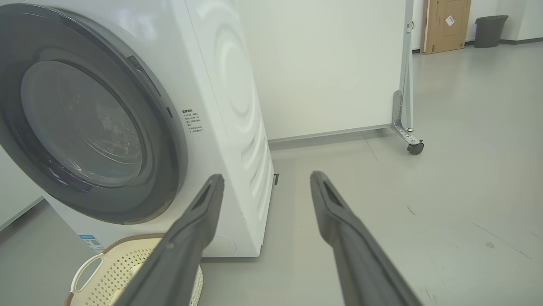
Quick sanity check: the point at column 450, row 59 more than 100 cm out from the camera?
yes
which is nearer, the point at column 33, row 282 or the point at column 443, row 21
the point at column 33, row 282
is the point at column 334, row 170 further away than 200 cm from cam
no
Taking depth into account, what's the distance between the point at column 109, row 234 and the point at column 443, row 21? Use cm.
355.8 cm
